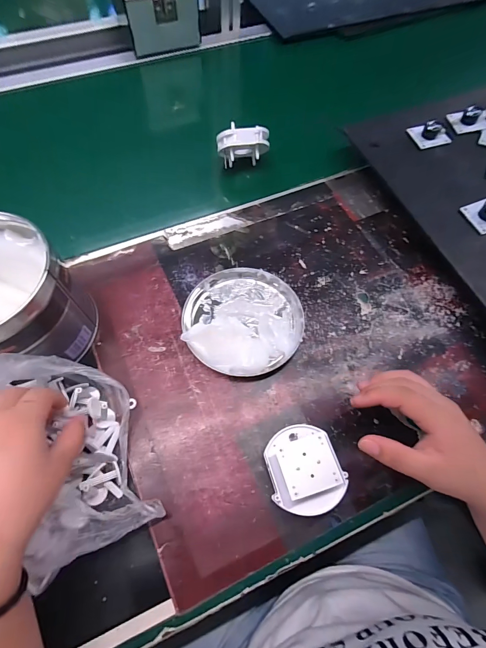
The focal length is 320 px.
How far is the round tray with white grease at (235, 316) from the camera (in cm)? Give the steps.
Endpoints: (181, 322), (305, 322)
Physical size ≈ 13.3 cm
Size in pixels = 305 - 181 = 124 px
Distance from the camera = focal length × physical size / size in pixels = 320 × 13.3 / 124 = 34.3 cm
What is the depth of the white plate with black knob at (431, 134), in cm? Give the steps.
Endpoints: (412, 141), (446, 129)
Physical size ≈ 4.7 cm
Size in pixels = √((446 - 412)² + (141 - 129)²) = 36 px
Distance from the camera = focal length × physical size / size in pixels = 320 × 4.7 / 36 = 41.8 cm
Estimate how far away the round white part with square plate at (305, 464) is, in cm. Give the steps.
Endpoints: (305, 424), (305, 516)
Physical size ≈ 7.9 cm
Size in pixels = 516 - 424 = 92 px
Distance from the camera = focal length × physical size / size in pixels = 320 × 7.9 / 92 = 27.5 cm
